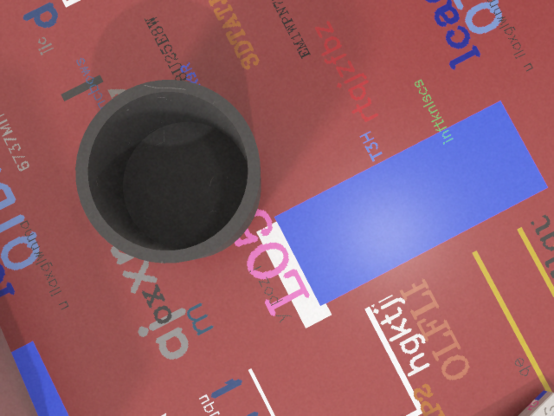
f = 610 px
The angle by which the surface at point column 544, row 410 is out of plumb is 79°.
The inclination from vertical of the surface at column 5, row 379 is 0°.
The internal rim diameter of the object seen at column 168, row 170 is 6.2 cm.
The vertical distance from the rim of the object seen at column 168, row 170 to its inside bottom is 5.2 cm.
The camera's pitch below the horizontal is 86°.
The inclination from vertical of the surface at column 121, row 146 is 1°.
